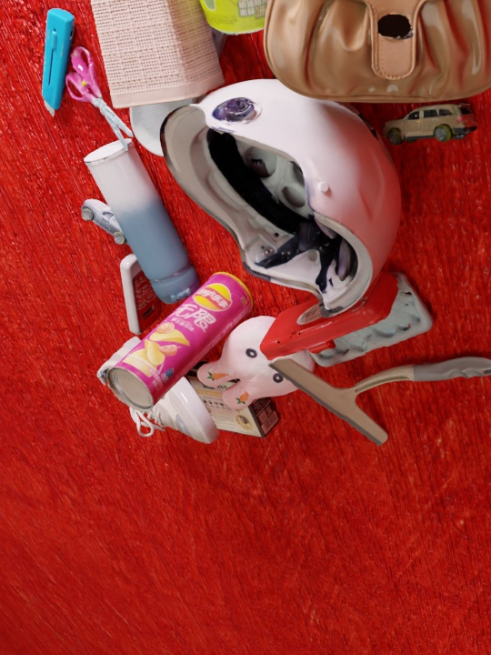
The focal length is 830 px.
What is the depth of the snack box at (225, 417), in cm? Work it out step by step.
Edges: (186, 377), (278, 413)
Real size across the view ≈ 14.4 cm
Size in the image = √((278 - 186)² + (413 - 377)²) = 99 px
Depth = focal length · real size / size in the image = 830 · 14.4 / 99 = 120.7 cm
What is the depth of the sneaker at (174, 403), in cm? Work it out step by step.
Edges: (131, 337), (208, 443)
Real size across the view ≈ 19.1 cm
Size in the image = √((208 - 131)² + (443 - 337)²) = 131 px
Depth = focal length · real size / size in the image = 830 · 19.1 / 131 = 121.0 cm
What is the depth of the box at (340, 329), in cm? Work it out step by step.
Edges: (265, 355), (421, 298)
Real size across the view ≈ 19.8 cm
Size in the image = √((421 - 265)² + (355 - 298)²) = 166 px
Depth = focal length · real size / size in the image = 830 · 19.8 / 166 = 99.0 cm
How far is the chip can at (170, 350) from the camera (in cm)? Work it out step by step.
Edges: (119, 398), (241, 282)
Real size across the view ≈ 21.3 cm
Size in the image = √((241 - 119)² + (398 - 282)²) = 168 px
Depth = focal length · real size / size in the image = 830 · 21.3 / 168 = 105.2 cm
